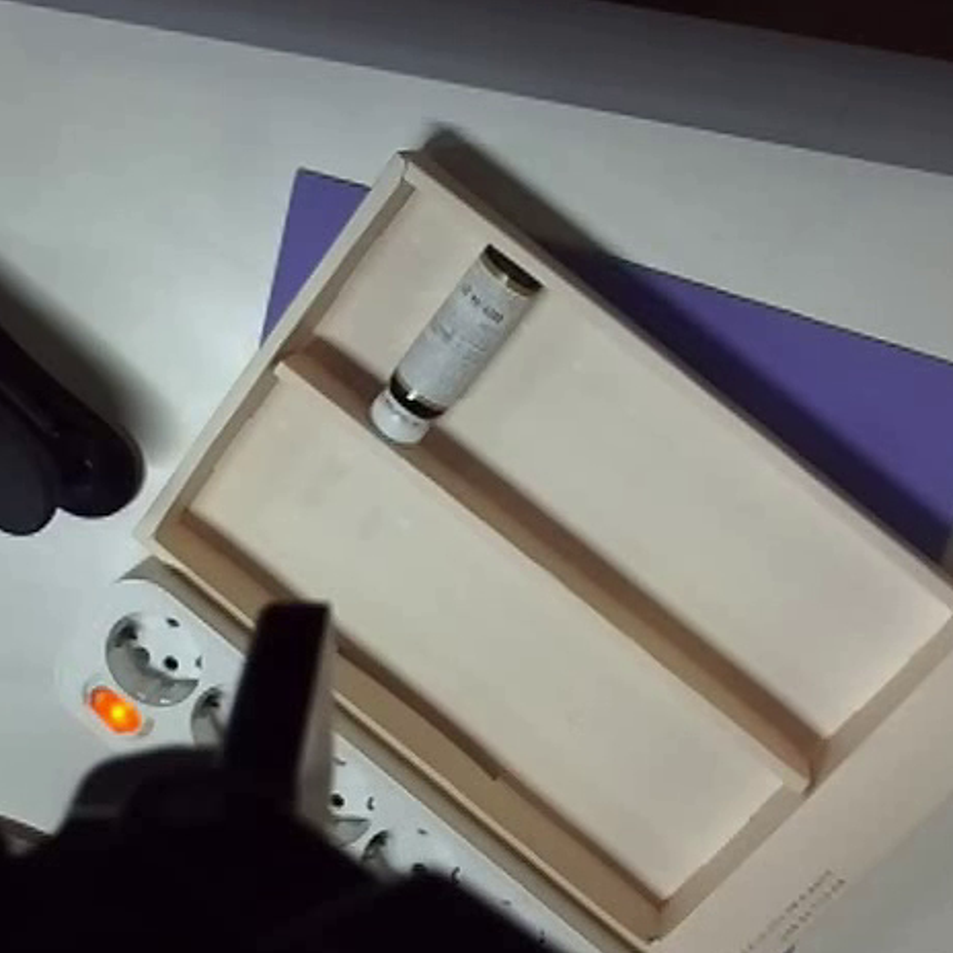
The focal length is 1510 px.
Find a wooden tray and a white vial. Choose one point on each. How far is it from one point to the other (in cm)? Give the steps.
Wooden tray: pixel (668, 666), depth: about 54.5 cm
White vial: pixel (485, 307), depth: about 51.1 cm
Offset in the image plane: about 14.2 cm
Depth offset = 54.5 - 51.1 = 3.4 cm
Straight-line distance = sqrt(offset in the image plane^2 + depth offset^2) = sqrt(14.2^2 + 3.4^2) = 14.6 cm
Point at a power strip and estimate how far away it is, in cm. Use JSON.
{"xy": [148, 670], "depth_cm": 58.7}
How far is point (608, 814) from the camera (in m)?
0.580
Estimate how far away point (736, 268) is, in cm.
51.2
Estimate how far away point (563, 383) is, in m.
0.533
